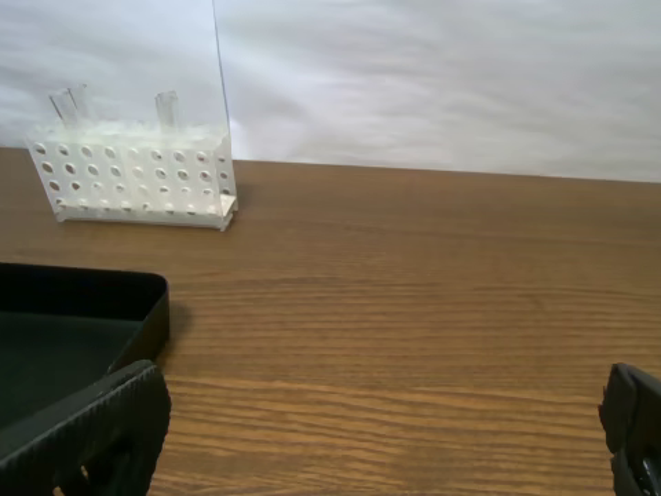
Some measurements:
Input: Measuring x from the photo's centre, increasing to the right, is the tray located at (28,350)'s horizontal error negative or positive?
Output: negative
Input: If you read the photo like a line of English text, does the tray located at (28,350) come after or before the middle?
Output: before
